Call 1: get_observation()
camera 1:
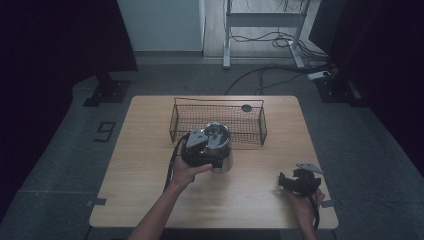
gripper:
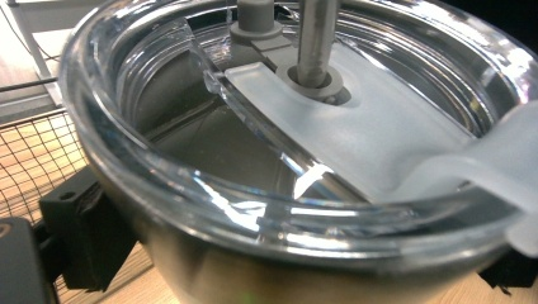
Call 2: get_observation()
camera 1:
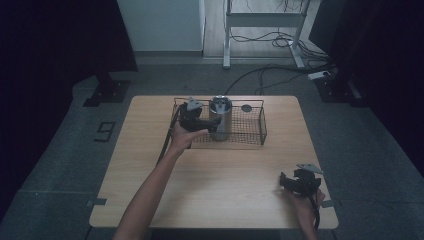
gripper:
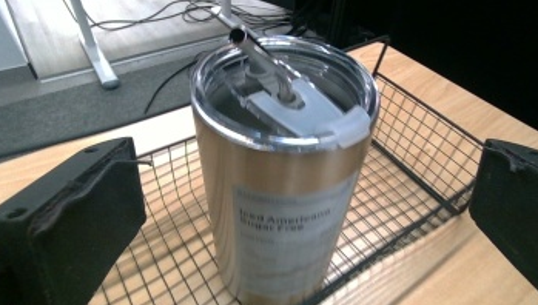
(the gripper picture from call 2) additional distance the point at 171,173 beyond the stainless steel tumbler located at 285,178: 0.2 m.
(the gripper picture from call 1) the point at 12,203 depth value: 0.3 m.
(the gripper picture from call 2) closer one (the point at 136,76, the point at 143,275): The point at 143,275.
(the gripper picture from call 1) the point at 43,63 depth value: 1.4 m.
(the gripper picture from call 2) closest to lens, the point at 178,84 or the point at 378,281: The point at 378,281.
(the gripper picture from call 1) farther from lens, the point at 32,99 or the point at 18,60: The point at 18,60.
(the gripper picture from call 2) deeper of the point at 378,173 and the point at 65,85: The point at 65,85.
